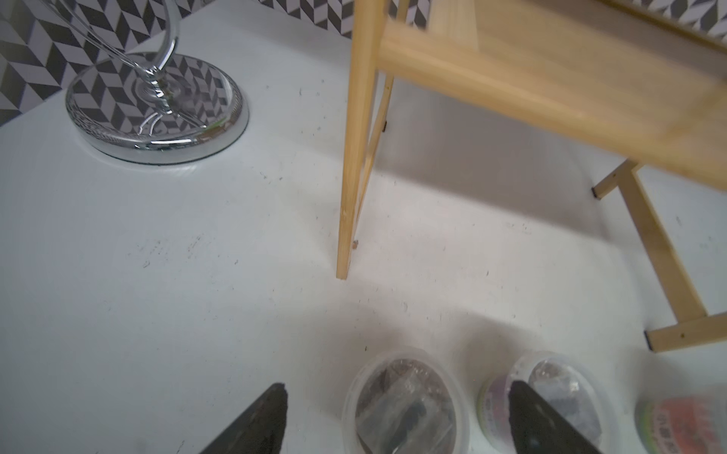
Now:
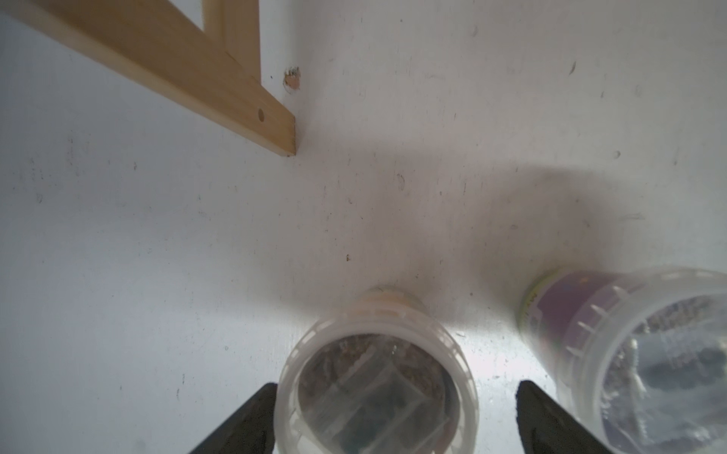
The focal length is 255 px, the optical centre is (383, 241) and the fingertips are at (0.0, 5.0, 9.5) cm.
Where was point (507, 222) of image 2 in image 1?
[465, 342]
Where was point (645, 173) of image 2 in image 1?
[529, 327]
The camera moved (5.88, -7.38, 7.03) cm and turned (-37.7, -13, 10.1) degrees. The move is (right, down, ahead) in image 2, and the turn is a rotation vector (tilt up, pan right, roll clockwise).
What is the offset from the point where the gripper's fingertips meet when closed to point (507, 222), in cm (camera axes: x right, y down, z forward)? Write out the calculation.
Match in image 1: (465, 342)
Lens distortion: small, but non-square pixels can throw off triangulation
Depth ~ 13.7 cm
Right of the camera = (x - centre x) * depth / focal length = (507 - 383) * 13.7 / 255 = 6.7 cm
Down from the camera = (y - centre y) * depth / focal length = (222 - 241) * 13.7 / 255 = -1.0 cm
Offset = (right, down, depth) - fingertips = (6.7, -1.0, 13.7) - (0.0, 5.0, 9.5) = (6.7, -6.0, 4.2) cm
Between the fingers? no
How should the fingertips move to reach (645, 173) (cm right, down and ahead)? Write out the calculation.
Match in image 1: (529, 327)
Lens distortion: small, but non-square pixels can throw off triangulation
Depth ~ 13.1 cm
Right of the camera = (x - centre x) * depth / focal length = (645 - 383) * 13.1 / 255 = 13.5 cm
Down from the camera = (y - centre y) * depth / focal length = (173 - 241) * 13.1 / 255 = -3.5 cm
Offset = (right, down, depth) - fingertips = (13.5, -3.5, 13.1) - (0.0, 5.0, 9.5) = (13.5, -8.5, 3.6) cm
Between the fingers? no
